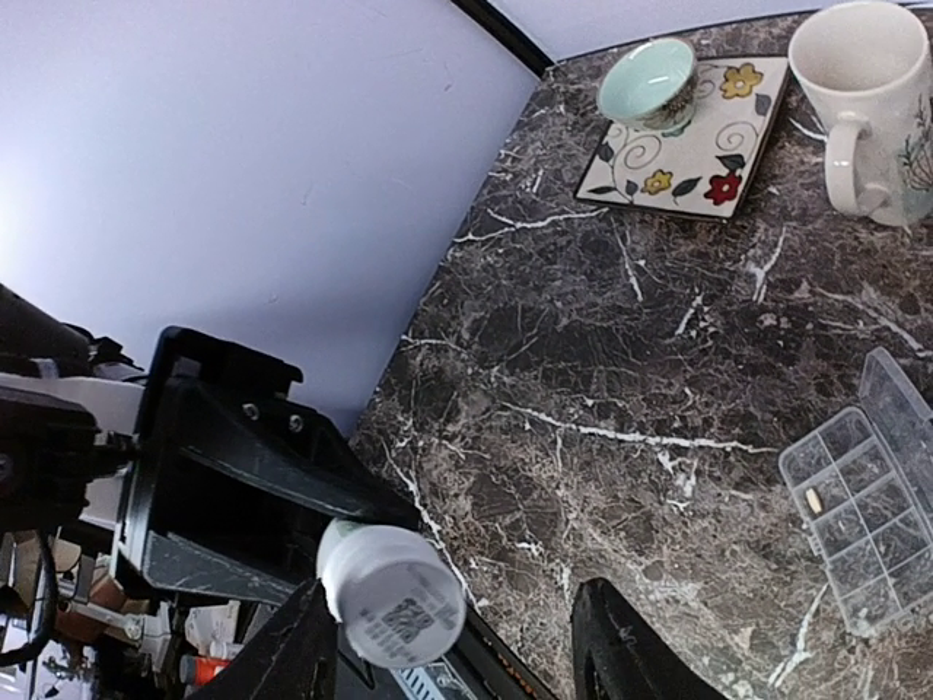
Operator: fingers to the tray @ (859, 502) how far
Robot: approximately 0.279 m
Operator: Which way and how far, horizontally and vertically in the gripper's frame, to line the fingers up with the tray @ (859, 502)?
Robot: 0.244 m right; 0.091 m down
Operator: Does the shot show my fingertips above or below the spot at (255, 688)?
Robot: above
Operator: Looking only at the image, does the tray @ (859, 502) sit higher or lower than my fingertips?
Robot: higher
